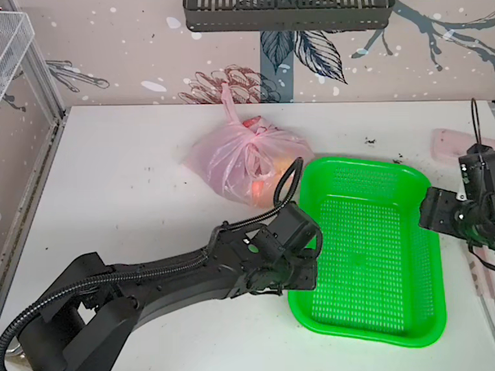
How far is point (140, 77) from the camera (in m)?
1.227
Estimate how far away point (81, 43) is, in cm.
114.2
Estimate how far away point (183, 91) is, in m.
1.259
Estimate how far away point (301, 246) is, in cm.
69.7
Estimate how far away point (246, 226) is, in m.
0.693
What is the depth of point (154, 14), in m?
1.089
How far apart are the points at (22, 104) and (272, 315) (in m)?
0.776
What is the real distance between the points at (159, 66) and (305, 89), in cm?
38.8
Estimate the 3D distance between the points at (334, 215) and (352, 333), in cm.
30.4
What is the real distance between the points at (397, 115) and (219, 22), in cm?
59.0
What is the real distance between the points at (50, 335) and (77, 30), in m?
0.833
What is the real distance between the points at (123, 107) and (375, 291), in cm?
79.9
